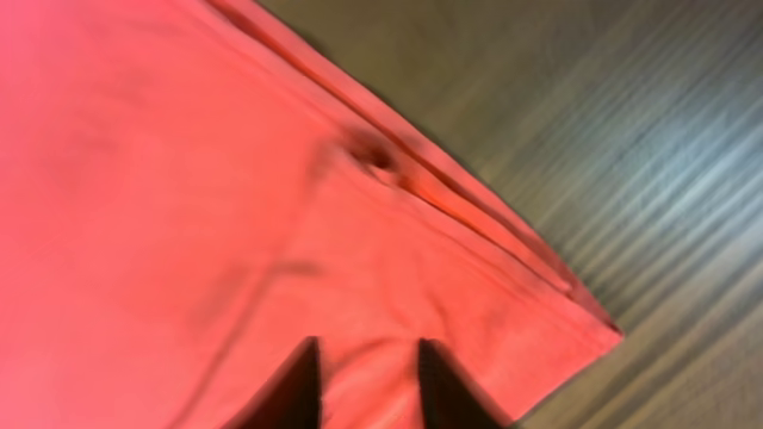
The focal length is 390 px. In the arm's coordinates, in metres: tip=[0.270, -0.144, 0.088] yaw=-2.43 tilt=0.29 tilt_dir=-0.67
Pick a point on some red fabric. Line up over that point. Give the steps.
Red fabric: at (240, 216)
Where the gripper would land: (389, 256)
Error right in the picture: about -0.074 m
Error up in the picture: about 0.019 m
Picture right, in the arm's axes = (cos(yaw), sin(yaw)) = (cos(-2.43), sin(-2.43)) = (-0.757, -0.653)
Picture up, in the arm's axes = (-sin(yaw), cos(yaw)) = (0.653, -0.757)
Move = error right * picture right + error up * picture up = -0.074 * (-0.757, -0.653) + 0.019 * (0.653, -0.757) = (0.068, 0.034) m
Goal = tip + move = (0.270, -0.144) + (0.068, 0.034) = (0.338, -0.110) m
Length of the move = sqrt(0.068^2 + 0.034^2) = 0.076 m
Lined up before the move (within 0.02 m)? 0.076 >= 0.02, so no
